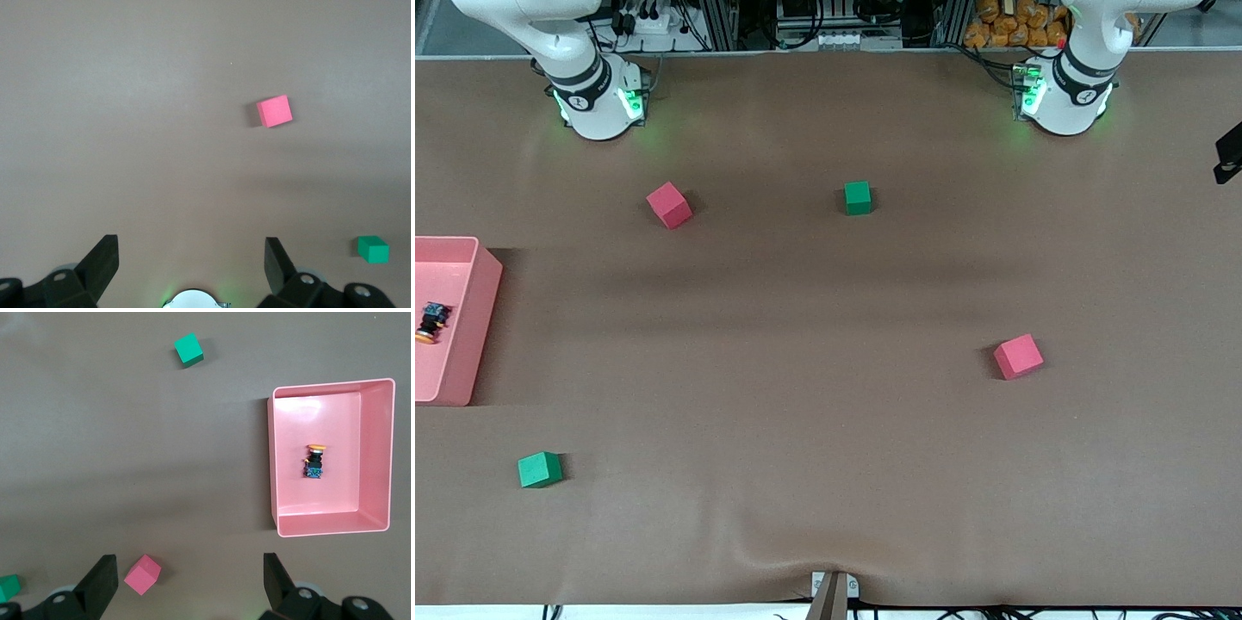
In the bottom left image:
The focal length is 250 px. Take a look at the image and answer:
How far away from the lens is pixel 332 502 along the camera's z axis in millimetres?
629

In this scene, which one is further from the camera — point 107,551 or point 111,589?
point 107,551

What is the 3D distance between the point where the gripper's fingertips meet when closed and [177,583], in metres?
0.588

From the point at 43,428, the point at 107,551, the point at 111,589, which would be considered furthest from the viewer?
the point at 107,551

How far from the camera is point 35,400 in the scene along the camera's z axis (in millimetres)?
611

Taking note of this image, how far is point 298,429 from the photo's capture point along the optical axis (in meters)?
0.602

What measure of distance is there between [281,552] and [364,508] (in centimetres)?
23.2

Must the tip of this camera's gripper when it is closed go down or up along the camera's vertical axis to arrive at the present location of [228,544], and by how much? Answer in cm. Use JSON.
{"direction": "down", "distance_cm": 14.5}

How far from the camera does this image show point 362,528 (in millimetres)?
545

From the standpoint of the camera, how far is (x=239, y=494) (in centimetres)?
63.5

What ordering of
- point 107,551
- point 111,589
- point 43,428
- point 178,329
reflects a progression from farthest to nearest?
point 107,551 → point 43,428 → point 178,329 → point 111,589

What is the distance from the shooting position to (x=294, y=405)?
23.34 inches

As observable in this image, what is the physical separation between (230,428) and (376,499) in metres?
0.372

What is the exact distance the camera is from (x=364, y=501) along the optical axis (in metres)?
0.606

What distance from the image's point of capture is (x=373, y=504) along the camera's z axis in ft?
1.879

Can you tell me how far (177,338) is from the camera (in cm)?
57.7

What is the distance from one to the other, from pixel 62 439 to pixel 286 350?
1.929 ft

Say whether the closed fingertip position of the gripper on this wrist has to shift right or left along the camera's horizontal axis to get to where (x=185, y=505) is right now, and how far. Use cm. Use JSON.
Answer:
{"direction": "left", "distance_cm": 4.4}

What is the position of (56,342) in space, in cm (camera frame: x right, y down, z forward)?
(-35.8, -29.6, 58.7)

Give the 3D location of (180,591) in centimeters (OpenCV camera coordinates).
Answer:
(-7.3, 34.7, 68.8)

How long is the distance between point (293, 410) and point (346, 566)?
0.436 m

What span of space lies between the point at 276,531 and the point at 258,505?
84 mm

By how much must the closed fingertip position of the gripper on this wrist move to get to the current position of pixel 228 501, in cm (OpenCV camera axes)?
(6.5, 2.7, 47.6)

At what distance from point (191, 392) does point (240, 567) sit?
1.551 ft

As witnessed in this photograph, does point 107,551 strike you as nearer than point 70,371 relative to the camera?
No

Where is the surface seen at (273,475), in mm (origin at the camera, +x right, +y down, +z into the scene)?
(154, 19, 578)

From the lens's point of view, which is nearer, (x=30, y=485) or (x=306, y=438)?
(x=306, y=438)
